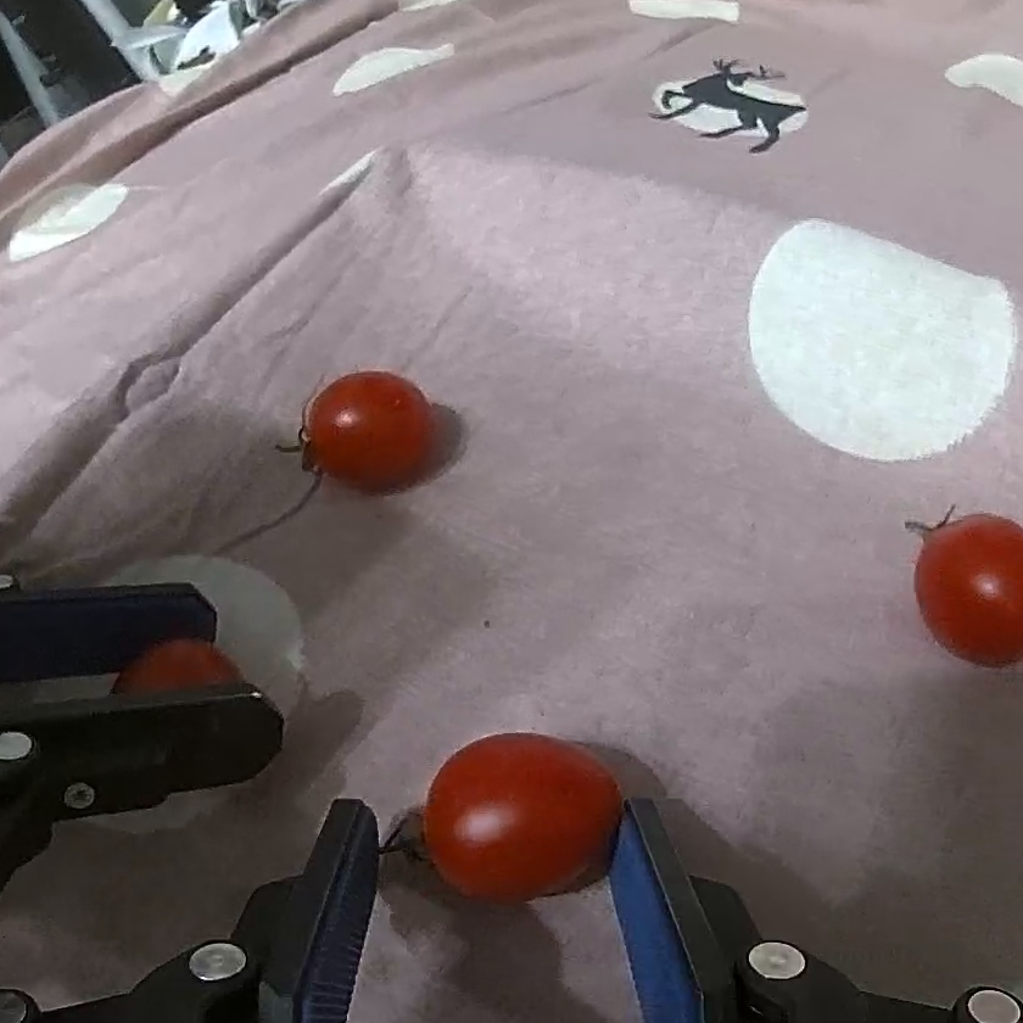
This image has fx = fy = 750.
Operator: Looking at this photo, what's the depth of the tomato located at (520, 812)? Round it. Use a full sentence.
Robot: The tomato located at (520, 812) sits 11 cm from the camera.
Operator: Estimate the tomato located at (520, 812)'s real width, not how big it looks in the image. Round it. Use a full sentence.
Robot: In reality, the tomato located at (520, 812) is 3 cm wide.
